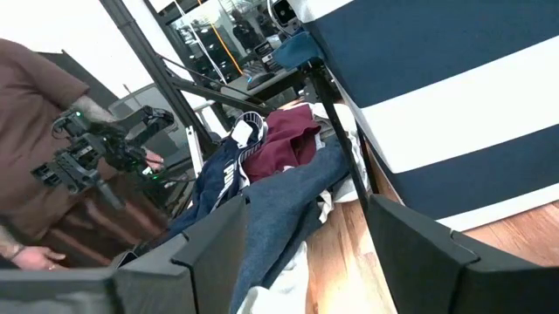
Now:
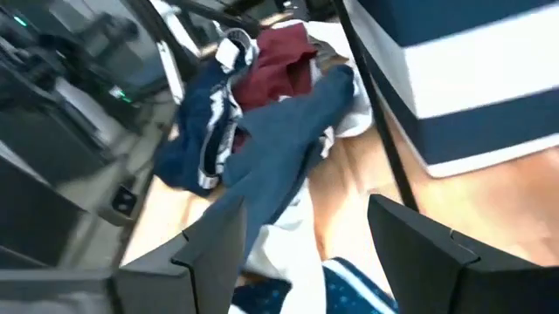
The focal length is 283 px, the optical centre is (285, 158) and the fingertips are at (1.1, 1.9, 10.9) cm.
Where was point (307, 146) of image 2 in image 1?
[302, 208]
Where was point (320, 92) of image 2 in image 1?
[317, 159]
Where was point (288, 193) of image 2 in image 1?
[281, 253]
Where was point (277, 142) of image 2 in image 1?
[273, 204]
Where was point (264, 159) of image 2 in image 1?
[258, 220]
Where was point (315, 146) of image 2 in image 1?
[312, 210]
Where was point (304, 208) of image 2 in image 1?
[299, 273]
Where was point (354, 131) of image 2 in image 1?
[352, 196]
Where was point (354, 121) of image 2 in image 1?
[351, 187]
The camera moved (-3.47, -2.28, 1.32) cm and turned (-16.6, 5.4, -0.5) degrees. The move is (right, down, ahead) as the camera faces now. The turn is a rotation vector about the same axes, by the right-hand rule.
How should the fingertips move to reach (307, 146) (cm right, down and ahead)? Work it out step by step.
In image 1: (302, 208)
Lens distortion: small
Corrected for the turn = (302, 208) rotated by (16.6, -5.4, 0.5) degrees = (275, 125)
Parallax in x = 275 - 307 = -32 px
Pixels from centre = 275 - 285 = -10 px
Depth = (focal length · move right - pixels from centre · move ahead) / parallax = (283 · (-3.47) - (-10) · 1.32) / (-32) = (-982.01 - (-13.2)) / (-32) = -968.81 / (-32) = 30.3 cm
Right of the camera = (x - centre x) · depth / focal length = (307 - 285) · 30.3 / 283 = 2.4 cm
Down from the camera = (y - centre y) · depth / focal length = (146 - 158) · 30.3 / 283 = -1.3 cm
From the fingertips = (right, down, depth) - fingertips = (2.4, -1.3, 30.3) - (1.1, 1.9, 10.9) = (1.3, -3.2, 19.4) cm
Between the fingers? no
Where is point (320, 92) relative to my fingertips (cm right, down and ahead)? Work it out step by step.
In image 1: (317, 159)
Lens distortion: small
Corrected for the turn = (317, 159) rotated by (16.6, -5.4, 0.5) degrees = (291, 75)
Parallax in x = 291 - 320 = -29 px
Pixels from centre = 291 - 285 = 6 px
Depth = (focal length · move right - pixels from centre · move ahead) / parallax = (283 · (-3.47) - 6 · 1.32) / (-29) = (-982.01 - 7.92) / (-29) = -989.93 / (-29) = 34.1 cm
Right of the camera = (x - centre x) · depth / focal length = (320 - 285) · 34.1 / 283 = 4.2 cm
Down from the camera = (y - centre y) · depth / focal length = (92 - 158) · 34.1 / 283 = -8.0 cm
From the fingertips = (right, down, depth) - fingertips = (4.2, -8.0, 34.1) - (1.1, 1.9, 10.9) = (3.1, -9.9, 23.2) cm
Between the fingers? no
